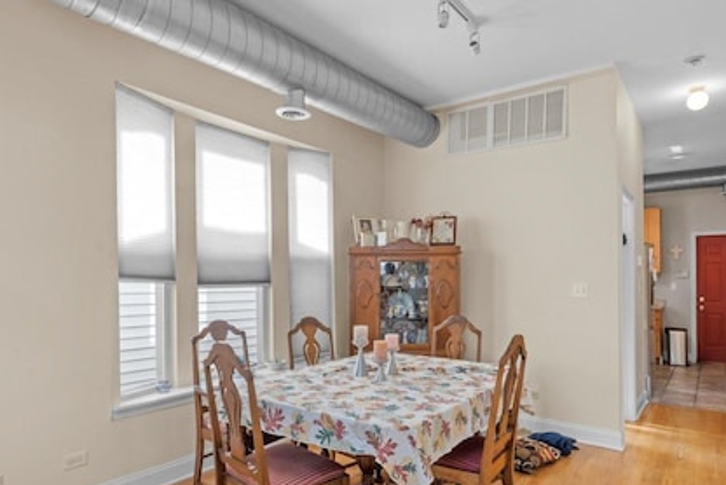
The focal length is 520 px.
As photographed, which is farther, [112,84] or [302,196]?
[302,196]

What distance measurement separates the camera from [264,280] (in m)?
4.15

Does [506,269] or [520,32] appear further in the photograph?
[506,269]

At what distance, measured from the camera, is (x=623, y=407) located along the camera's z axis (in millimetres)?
4225

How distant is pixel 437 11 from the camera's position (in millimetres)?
3259

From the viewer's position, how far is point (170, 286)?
3.52m

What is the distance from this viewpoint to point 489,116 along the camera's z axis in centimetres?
472

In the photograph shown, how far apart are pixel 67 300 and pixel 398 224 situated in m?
2.76

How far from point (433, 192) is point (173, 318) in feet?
8.76

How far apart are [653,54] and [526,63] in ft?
2.90

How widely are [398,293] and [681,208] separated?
596 cm

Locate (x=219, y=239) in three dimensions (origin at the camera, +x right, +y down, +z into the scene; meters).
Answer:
(-1.06, -0.01, 3.82)

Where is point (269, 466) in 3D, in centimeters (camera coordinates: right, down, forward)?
(-42, 101, 228)

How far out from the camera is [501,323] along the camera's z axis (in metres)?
4.56

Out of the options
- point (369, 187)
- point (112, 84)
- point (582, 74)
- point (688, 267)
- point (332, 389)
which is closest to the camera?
point (332, 389)

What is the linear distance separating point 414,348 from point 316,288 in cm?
101

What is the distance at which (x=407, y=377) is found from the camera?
284 centimetres

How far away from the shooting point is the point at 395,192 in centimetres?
528

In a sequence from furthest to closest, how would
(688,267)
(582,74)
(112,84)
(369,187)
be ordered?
(688,267)
(369,187)
(582,74)
(112,84)

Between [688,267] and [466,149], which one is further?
[688,267]

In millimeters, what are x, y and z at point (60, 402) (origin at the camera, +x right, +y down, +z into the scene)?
(-1651, 874, 2770)

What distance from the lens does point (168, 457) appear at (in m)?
3.31

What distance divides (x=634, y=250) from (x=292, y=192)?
3.29m
